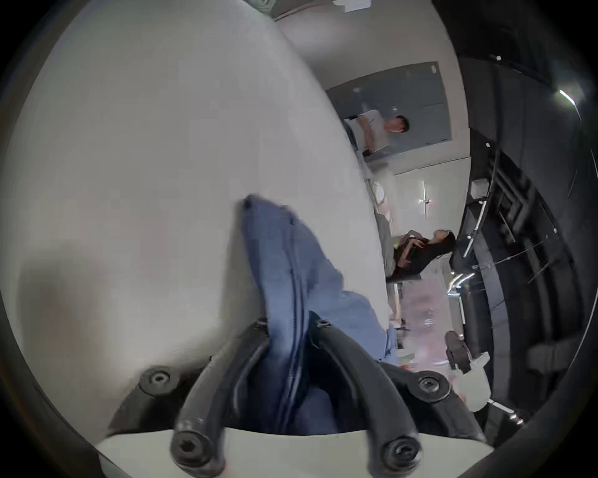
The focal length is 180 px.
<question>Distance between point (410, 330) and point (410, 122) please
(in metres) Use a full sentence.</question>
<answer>Measured point to point, point (410, 330) and point (410, 122) are 7.09 metres apart.</answer>
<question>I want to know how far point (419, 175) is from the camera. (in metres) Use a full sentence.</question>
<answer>Point (419, 175) sits 2.79 metres from the camera.</answer>
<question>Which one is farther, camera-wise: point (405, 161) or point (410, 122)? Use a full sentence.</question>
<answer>Of the pair point (405, 161) and point (410, 122), the one farther out is point (405, 161).</answer>
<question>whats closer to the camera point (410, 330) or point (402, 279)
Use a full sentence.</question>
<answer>Comparing point (410, 330) with point (402, 279), the nearer to the camera is point (402, 279).</answer>
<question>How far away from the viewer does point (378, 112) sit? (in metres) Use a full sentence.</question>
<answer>In camera coordinates, point (378, 112) has a depth of 1.44 metres.</answer>
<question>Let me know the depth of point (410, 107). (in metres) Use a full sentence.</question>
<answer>The estimated depth of point (410, 107) from the camera is 1.85 metres.</answer>
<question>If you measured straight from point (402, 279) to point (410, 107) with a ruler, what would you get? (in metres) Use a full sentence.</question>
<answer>The estimated distance from point (410, 107) to point (402, 279) is 2.54 metres.</answer>
